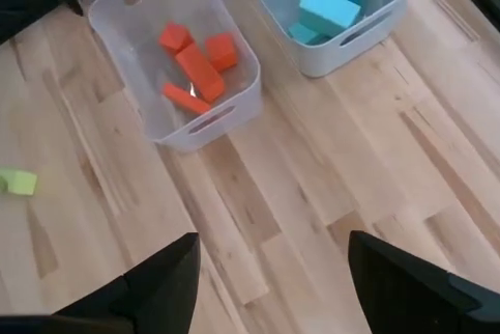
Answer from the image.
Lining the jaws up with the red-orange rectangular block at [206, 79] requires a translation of 6 centimeters left and 4 centimeters up.
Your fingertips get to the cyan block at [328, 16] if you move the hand 8 centimeters right, 10 centimeters up and 31 centimeters forward.
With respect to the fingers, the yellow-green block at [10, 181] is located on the left.
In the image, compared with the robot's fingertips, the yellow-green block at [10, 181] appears higher.
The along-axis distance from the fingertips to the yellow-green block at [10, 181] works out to 30 centimeters.
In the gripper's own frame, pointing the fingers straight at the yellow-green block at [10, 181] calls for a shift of 31 centimeters left and 9 centimeters down.
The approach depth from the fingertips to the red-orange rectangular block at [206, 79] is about 32 centimeters.
